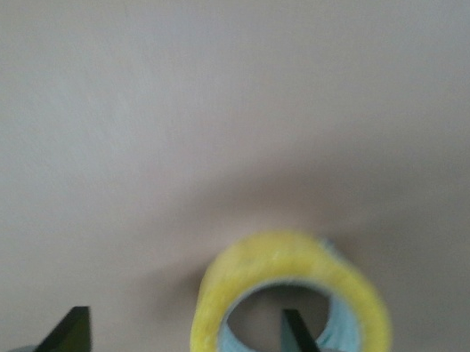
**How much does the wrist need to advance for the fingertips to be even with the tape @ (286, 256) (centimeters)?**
Close to 0.6 cm.

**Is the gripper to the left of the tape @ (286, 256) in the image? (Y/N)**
Y

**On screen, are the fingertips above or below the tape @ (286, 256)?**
In the picture, the fingertips are below the tape @ (286, 256).

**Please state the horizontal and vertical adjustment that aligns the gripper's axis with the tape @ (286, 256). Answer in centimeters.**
It's 4.7 cm to the right and 2.9 cm up in the gripper's frame.

